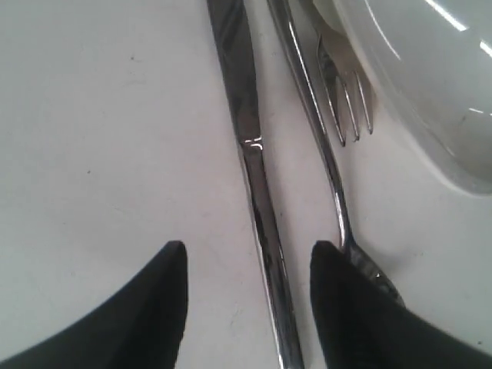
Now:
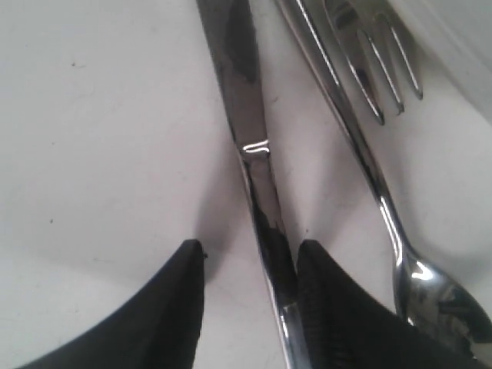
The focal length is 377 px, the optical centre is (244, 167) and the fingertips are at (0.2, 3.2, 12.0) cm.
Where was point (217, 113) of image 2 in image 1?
[227, 113]
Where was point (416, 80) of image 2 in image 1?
[369, 120]
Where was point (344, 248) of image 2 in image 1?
[306, 231]
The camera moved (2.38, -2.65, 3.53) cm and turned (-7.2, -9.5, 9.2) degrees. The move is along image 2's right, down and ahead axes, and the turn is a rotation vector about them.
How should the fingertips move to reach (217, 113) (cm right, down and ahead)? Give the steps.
Same point in image 1: (227, 113)
Lens distortion: small
With the camera's turn undone = (227, 113) rotated by (7.2, 9.5, -9.2) degrees = (277, 62)
Shift in x = 277 - 217 = 60 px
Pixels from centre = 277 - 244 = 33 px
Depth = (focal length * move right - pixels from centre * move ahead) / shift = (377 * 2.38 - 33 * 3.53) / 60 = (897.26 - 116.49) / 60 = 780.77 / 60 = 13.0 cm
Right of the camera = (x - centre x) * depth / focal length = (217 - 244) * 13.0 / 377 = -0.9 cm
Down from the camera = (y - centre y) * depth / focal length = (113 - 167) * 13.0 / 377 = -1.9 cm
From the fingertips = (right, down, depth) - fingertips = (-0.9, -1.9, 13.0) - (0.2, 3.2, 12.0) = (-1.1, -5.1, 1.0) cm
Between the fingers? no
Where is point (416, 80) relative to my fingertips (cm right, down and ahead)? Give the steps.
Same point in image 1: (369, 120)
Lens distortion: small
With the camera's turn undone = (369, 120) rotated by (7.2, 9.5, -9.2) degrees = (433, 39)
Shift in y = 39 - 80 = -41 px
Pixels from centre = 39 - 167 = -128 px
Depth = (focal length * move down - pixels from centre * move ahead) / shift = (377 * (-2.65) - (-128) * 3.53) / (-41) = (-999.05 - (-451.84)) / (-41) = -547.21 / (-41) = 13.3 cm
Right of the camera = (x - centre x) * depth / focal length = (416 - 244) * 13.3 / 377 = 6.1 cm
Down from the camera = (y - centre y) * depth / focal length = (80 - 167) * 13.3 / 377 = -3.1 cm
From the fingertips = (right, down, depth) - fingertips = (6.1, -3.1, 13.3) - (0.2, 3.2, 12.0) = (5.9, -6.3, 1.3) cm
Between the fingers? no
